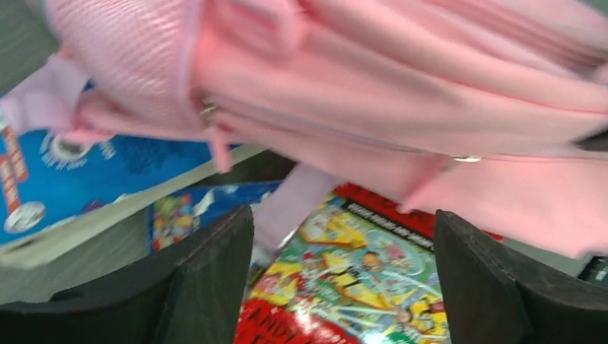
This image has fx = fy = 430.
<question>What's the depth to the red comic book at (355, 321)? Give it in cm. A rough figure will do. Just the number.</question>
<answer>30</answer>
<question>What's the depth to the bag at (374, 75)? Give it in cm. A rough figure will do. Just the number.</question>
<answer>16</answer>
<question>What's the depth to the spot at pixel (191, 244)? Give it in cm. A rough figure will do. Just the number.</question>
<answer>11</answer>
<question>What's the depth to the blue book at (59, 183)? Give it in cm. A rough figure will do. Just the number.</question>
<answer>32</answer>
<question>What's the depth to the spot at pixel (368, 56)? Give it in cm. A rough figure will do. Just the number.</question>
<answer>16</answer>
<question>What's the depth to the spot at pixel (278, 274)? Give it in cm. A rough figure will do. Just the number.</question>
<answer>31</answer>
